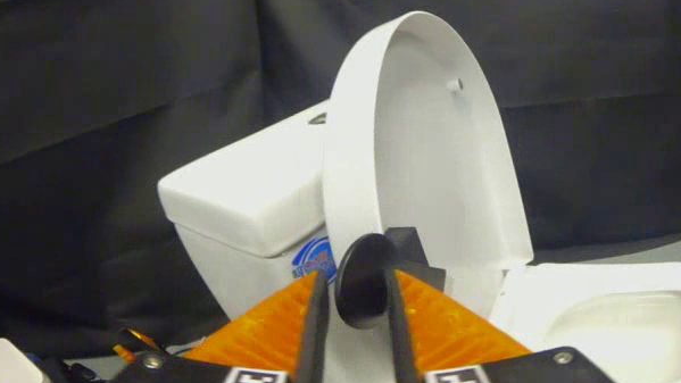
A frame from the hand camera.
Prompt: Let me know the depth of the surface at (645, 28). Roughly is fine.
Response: In camera coordinates, the surface at (645, 28) has a depth of 27 inches.

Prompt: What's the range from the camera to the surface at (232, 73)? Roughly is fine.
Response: Along the camera's viewing axis, the surface at (232, 73) is 39 inches out.

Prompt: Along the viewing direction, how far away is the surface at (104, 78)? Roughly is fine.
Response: Looking through the camera, the surface at (104, 78) is about 29 inches away.

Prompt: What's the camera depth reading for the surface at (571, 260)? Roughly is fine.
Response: The depth of the surface at (571, 260) is 41 inches.

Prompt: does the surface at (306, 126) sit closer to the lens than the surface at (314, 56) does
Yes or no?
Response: Yes.

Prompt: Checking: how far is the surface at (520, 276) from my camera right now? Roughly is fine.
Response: The distance between the camera and the surface at (520, 276) comes out to 19 inches.

